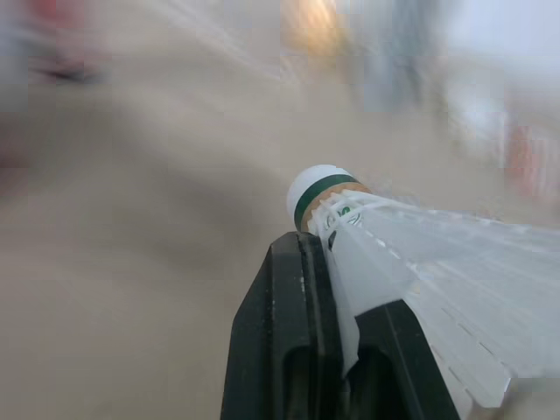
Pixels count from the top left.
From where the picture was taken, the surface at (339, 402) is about 6 cm away.
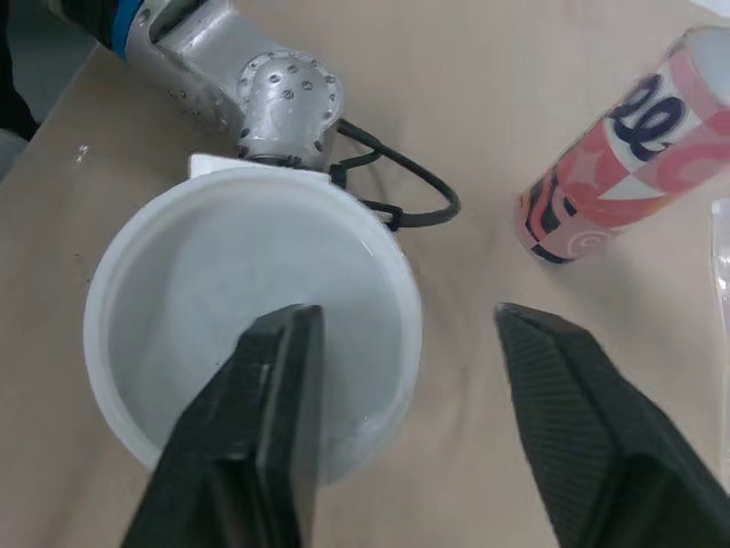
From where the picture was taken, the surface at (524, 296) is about 30 cm away.
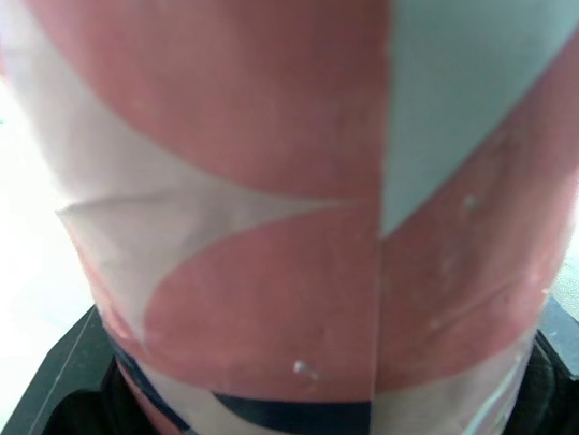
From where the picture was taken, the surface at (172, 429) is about 6 cm away.
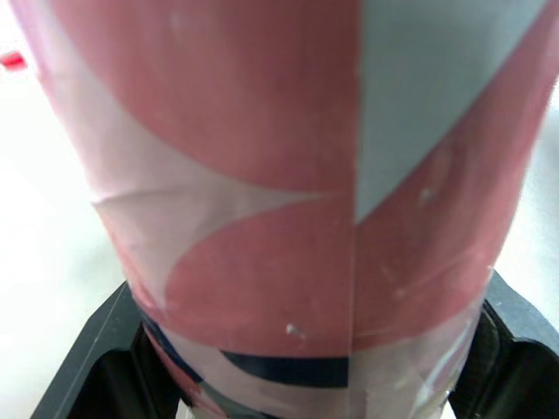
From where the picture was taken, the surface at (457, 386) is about 7 cm away.
